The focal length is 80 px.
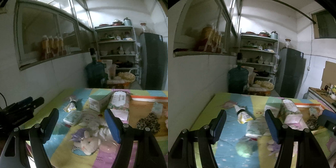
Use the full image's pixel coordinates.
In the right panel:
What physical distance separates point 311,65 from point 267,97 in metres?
1.999

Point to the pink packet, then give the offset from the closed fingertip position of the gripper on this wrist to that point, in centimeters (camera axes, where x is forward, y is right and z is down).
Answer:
[293, 116], offset (15.0, 18.6, 8.6)

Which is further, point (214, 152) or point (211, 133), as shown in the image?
point (214, 152)

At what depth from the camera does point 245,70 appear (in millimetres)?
1041

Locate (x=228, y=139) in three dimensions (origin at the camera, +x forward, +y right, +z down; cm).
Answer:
(20.3, -7.6, 17.9)

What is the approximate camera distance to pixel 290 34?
2.063 meters

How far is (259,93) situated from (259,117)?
2.575 feet

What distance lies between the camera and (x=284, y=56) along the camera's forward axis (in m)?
1.856

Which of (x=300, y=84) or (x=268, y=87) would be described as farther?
(x=300, y=84)

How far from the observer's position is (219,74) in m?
0.602

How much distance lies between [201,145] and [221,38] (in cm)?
107.9

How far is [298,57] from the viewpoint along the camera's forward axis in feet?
5.761

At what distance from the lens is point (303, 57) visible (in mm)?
1742

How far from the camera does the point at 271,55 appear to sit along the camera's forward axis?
2.184 metres

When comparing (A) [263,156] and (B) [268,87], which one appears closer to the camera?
(A) [263,156]

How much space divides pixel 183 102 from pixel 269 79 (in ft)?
6.970

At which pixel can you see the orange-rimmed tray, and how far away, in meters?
(308, 105), 0.417 meters

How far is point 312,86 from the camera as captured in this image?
1.614 m

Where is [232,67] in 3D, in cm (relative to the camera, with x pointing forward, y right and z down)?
(124.2, -31.6, -26.6)
